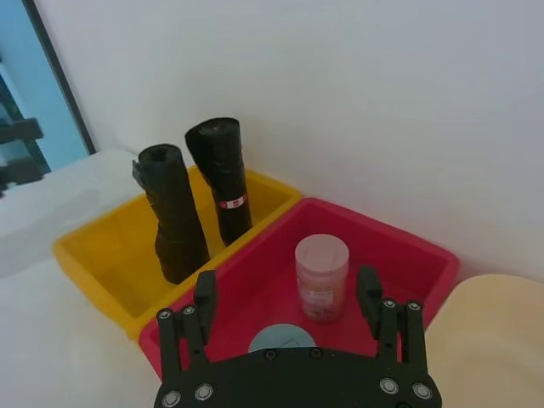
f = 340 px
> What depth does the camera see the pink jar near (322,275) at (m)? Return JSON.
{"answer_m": 0.296}
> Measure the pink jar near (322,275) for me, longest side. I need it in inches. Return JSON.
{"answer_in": 3.5}
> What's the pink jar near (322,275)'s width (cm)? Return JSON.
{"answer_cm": 4.5}
